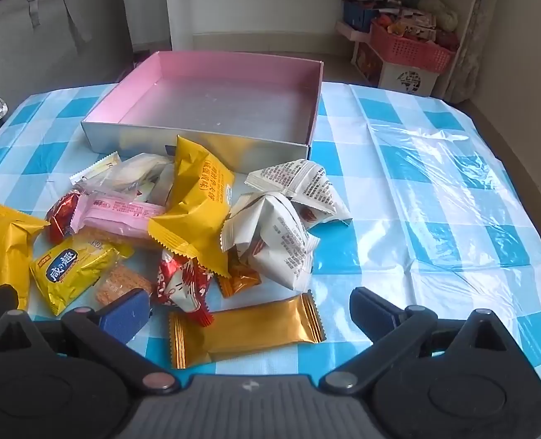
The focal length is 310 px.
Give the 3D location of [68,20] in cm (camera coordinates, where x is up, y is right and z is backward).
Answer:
(51.3, -50.3, -53.7)

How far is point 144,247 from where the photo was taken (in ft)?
0.772

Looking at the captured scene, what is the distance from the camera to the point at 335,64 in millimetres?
1181

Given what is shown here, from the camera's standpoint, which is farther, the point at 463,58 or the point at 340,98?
the point at 463,58

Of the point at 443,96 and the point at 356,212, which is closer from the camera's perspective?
the point at 356,212

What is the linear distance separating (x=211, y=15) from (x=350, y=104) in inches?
39.83

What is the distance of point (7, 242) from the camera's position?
186 millimetres

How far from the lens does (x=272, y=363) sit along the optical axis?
0.197 meters

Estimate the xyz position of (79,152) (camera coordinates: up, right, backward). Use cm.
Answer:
(8.1, -22.9, -31.6)

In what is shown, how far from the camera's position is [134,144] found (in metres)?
0.297

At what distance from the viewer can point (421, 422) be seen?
4.1 centimetres

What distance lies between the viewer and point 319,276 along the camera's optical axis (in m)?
0.240

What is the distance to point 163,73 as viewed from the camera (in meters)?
0.419

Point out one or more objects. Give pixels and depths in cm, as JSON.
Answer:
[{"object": "box", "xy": [210, 103], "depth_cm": 37.7}, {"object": "gold bar packet", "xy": [248, 329], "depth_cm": 20.2}]

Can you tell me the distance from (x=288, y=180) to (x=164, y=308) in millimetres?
137

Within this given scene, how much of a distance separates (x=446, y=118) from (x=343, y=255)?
322mm

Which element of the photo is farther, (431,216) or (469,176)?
(469,176)

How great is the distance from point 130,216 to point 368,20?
113.0cm
